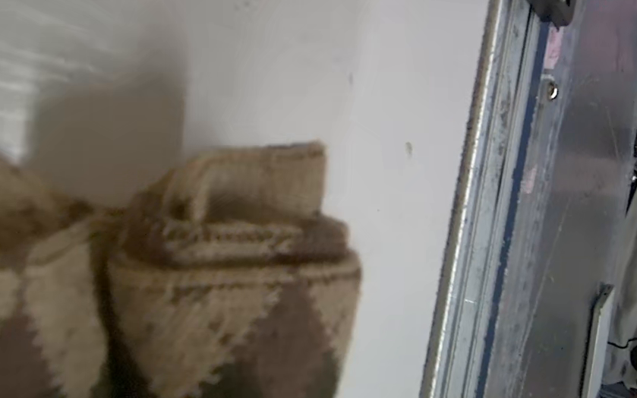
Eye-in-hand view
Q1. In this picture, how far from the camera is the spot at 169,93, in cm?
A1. roughly 8.3 centimetres

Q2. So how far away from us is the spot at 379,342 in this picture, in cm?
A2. roughly 17.7 centimetres

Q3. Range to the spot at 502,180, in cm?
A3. roughly 25.7 centimetres

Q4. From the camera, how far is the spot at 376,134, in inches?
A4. roughly 5.7 inches

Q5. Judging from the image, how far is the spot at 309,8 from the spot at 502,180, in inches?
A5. roughly 6.9 inches

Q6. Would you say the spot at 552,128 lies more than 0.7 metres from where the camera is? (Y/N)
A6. N

